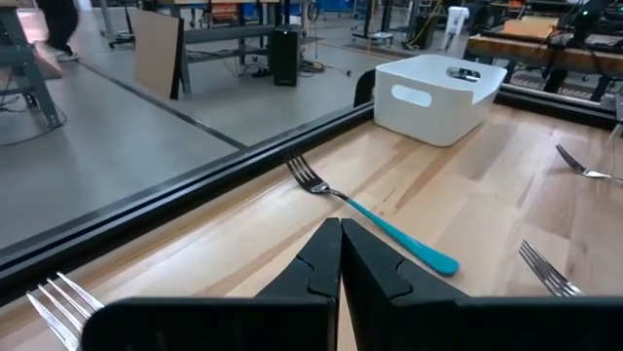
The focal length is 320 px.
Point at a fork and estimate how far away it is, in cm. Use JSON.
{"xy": [444, 264], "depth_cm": 24.5}
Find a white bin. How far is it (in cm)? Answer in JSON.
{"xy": [431, 105], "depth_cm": 40.6}
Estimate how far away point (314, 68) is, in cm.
402.5
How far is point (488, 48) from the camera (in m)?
1.45
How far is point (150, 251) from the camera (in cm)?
24.2
